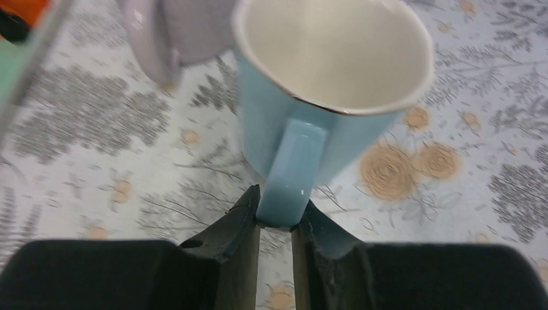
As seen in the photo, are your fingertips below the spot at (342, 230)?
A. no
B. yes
A
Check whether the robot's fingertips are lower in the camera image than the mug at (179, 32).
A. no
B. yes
B
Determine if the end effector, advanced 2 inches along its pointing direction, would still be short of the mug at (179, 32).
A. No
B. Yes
B
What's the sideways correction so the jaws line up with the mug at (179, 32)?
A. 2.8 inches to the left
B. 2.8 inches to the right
A
